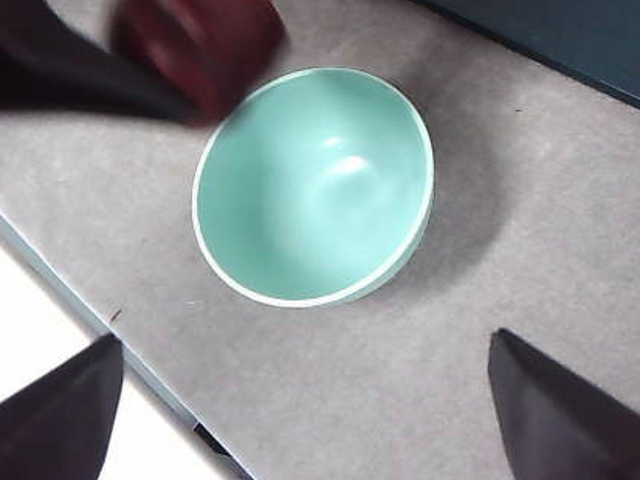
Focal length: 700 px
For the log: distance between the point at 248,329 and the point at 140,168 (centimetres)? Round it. 13cm
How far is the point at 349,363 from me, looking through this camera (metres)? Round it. 0.35m
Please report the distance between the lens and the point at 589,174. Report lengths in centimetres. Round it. 34cm
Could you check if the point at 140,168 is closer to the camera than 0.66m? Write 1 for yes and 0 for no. 1
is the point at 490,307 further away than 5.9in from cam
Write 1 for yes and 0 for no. 1
